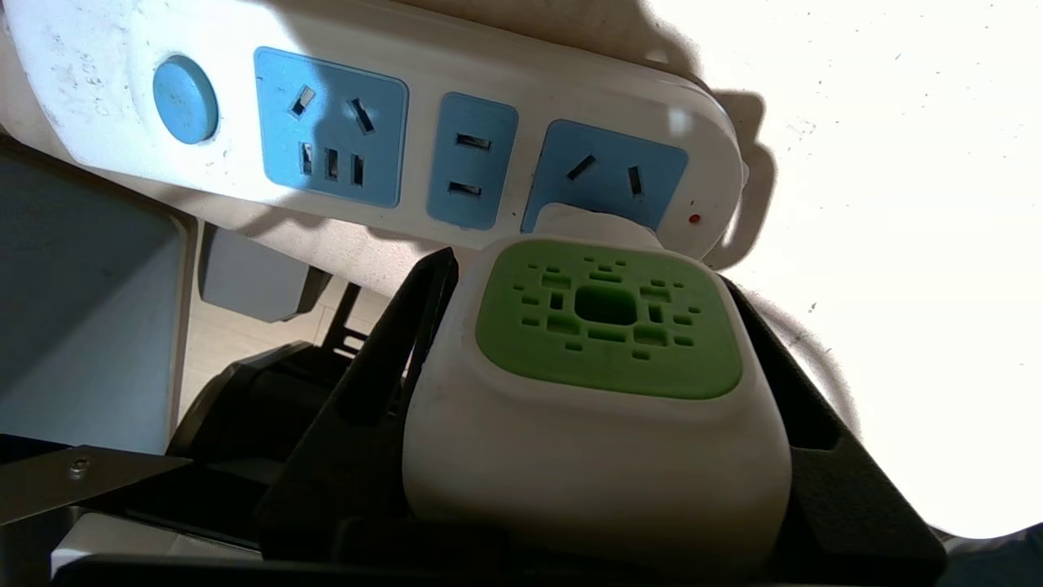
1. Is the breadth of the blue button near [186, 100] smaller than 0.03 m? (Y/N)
Y
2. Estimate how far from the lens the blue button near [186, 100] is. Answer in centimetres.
13.7 cm
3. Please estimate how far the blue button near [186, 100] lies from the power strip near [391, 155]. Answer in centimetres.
5.4 cm
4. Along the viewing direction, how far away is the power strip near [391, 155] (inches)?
5.7 in
